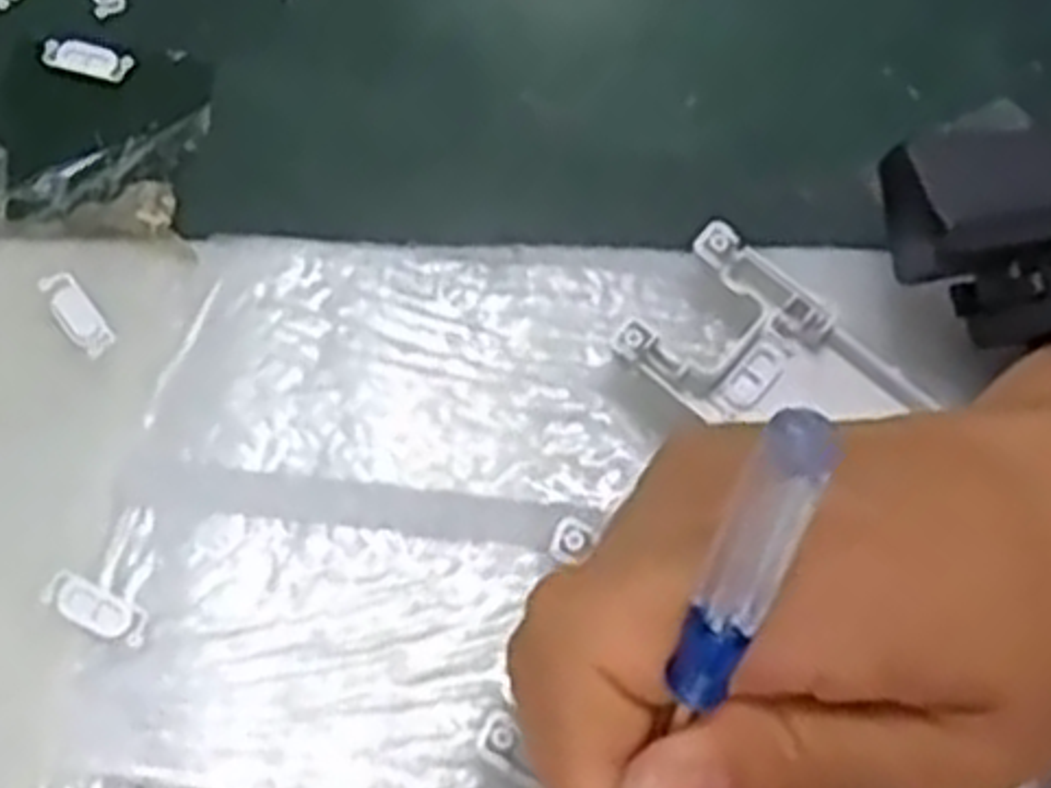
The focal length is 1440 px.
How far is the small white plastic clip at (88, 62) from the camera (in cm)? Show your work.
Opposite edges: (42, 47), (131, 72)
True size ≈ 2.4 cm
Size in pixels = √((131 - 42)² + (72 - 47)²) = 92 px
Depth = focal length · true size / size in pixels = 1440 · 2.4 / 92 = 37.6 cm
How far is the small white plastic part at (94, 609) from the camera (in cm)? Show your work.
Opposite edges: (46, 588), (143, 634)
True size ≈ 2.2 cm
Size in pixels = √((143 - 46)² + (634 - 588)²) = 107 px
Depth = focal length · true size / size in pixels = 1440 · 2.2 / 107 = 29.6 cm
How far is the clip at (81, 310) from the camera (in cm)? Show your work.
Opposite edges: (47, 277), (104, 354)
True size ≈ 2.2 cm
Size in pixels = √((104 - 47)² + (354 - 277)²) = 96 px
Depth = focal length · true size / size in pixels = 1440 · 2.2 / 96 = 33.0 cm
